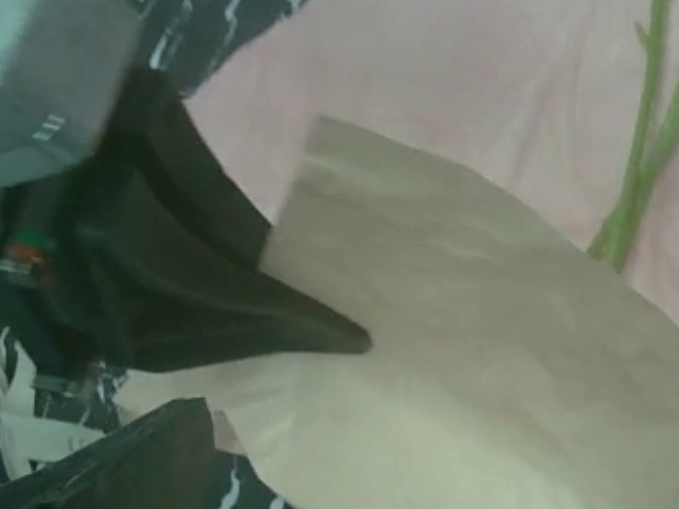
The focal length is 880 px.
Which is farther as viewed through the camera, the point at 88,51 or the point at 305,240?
the point at 305,240

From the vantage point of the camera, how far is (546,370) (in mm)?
237

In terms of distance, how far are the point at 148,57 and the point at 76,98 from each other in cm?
45.6

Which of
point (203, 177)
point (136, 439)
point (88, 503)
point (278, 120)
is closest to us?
point (88, 503)

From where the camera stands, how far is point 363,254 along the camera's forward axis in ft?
0.849

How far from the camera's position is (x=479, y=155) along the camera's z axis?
1.329 ft

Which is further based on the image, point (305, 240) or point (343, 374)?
point (343, 374)

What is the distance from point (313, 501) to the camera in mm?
318

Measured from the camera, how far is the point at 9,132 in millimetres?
180

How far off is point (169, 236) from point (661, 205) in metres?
0.194

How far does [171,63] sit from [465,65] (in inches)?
9.62

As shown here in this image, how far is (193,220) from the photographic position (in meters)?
0.267

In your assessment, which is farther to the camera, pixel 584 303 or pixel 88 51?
pixel 584 303

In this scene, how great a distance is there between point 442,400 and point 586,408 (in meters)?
0.062

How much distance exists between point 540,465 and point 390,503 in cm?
6.2

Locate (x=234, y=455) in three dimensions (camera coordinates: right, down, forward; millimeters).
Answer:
(-53, 104, 462)

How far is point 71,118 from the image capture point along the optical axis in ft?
0.592

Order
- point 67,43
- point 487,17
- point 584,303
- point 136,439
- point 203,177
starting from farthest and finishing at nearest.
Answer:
1. point 487,17
2. point 203,177
3. point 584,303
4. point 67,43
5. point 136,439

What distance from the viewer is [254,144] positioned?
0.515m

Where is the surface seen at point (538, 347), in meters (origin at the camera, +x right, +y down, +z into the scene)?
(0.054, 0.025, 0.235)

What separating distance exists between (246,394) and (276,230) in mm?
84

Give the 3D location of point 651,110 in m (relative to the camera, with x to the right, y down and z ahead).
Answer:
(0.127, -0.059, 0.349)

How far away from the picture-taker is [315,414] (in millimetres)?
320
